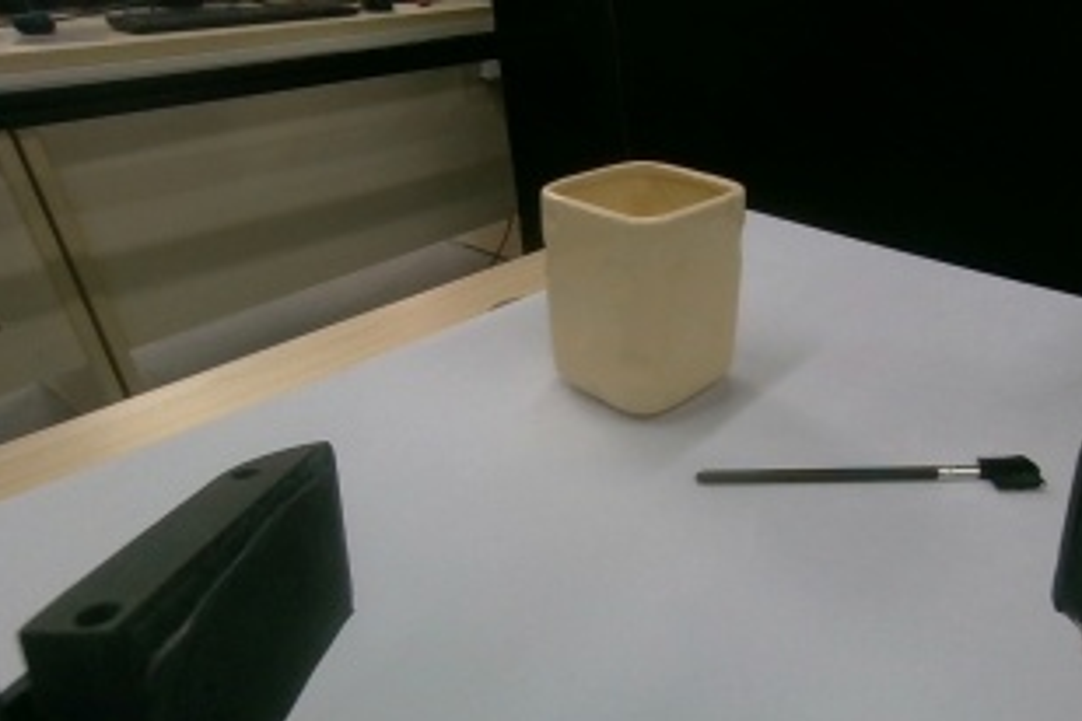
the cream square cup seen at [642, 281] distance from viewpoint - 35.0 cm
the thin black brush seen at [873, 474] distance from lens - 35.5 cm
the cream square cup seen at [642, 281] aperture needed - 9.9 cm
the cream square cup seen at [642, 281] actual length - 14.0 cm
